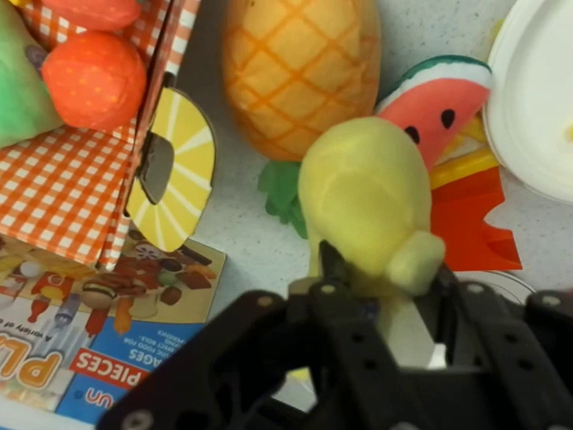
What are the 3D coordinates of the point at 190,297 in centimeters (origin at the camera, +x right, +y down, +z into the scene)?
(-7.1, 6.1, 32.3)

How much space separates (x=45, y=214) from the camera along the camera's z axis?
25.3 centimetres

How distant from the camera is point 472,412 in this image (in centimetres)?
8.4

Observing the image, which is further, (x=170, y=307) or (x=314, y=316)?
(x=170, y=307)

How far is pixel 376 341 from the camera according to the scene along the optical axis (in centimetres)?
9.6

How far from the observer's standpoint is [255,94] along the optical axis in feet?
0.668

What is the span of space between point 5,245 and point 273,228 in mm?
184

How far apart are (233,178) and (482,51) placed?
0.181 m

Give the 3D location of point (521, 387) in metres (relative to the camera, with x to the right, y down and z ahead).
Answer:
(0.043, 0.032, 0.080)

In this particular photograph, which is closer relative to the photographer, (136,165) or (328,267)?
(328,267)

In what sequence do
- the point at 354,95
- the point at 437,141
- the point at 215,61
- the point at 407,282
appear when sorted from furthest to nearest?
the point at 215,61
the point at 437,141
the point at 354,95
the point at 407,282

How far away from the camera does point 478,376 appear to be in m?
0.093

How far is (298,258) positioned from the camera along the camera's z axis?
366 millimetres

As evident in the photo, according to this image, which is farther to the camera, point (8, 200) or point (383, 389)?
point (8, 200)

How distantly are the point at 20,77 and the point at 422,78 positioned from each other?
0.685ft

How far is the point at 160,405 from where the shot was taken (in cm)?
8.4

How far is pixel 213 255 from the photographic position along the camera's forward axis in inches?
14.44

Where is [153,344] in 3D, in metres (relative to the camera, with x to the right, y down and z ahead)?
(-0.086, 0.084, 0.284)

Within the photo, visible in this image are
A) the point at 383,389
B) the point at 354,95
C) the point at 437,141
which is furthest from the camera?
the point at 437,141

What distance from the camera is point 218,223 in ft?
1.159

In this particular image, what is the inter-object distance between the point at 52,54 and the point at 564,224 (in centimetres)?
34.6

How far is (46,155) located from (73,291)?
0.289 ft

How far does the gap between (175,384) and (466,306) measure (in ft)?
0.252
